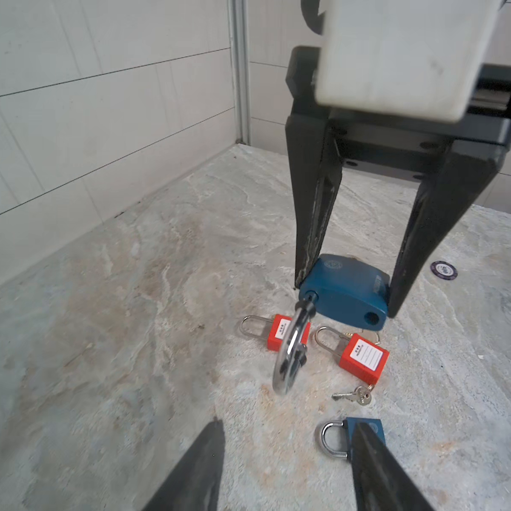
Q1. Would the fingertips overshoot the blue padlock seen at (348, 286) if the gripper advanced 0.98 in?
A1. No.

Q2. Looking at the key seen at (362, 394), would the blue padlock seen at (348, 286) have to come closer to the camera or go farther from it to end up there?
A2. Farther.

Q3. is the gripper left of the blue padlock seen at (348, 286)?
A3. Yes.

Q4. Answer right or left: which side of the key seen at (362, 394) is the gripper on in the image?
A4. Left.

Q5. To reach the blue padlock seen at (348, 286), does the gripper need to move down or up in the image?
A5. Up.

